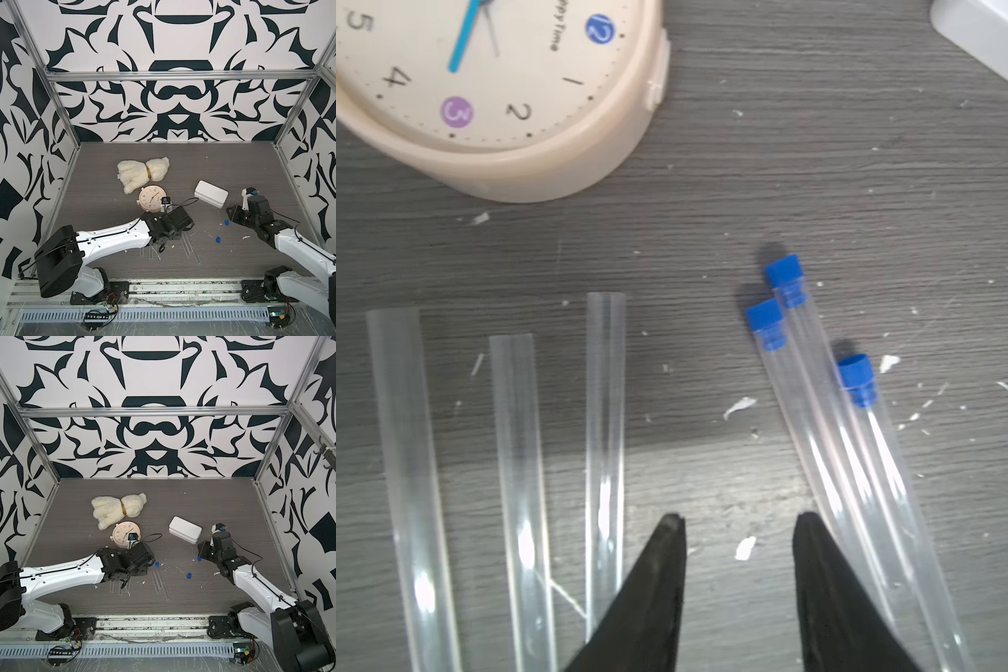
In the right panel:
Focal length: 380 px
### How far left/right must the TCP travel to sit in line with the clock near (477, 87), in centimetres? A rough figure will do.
left: 9

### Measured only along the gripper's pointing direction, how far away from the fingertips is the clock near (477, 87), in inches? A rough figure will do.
3

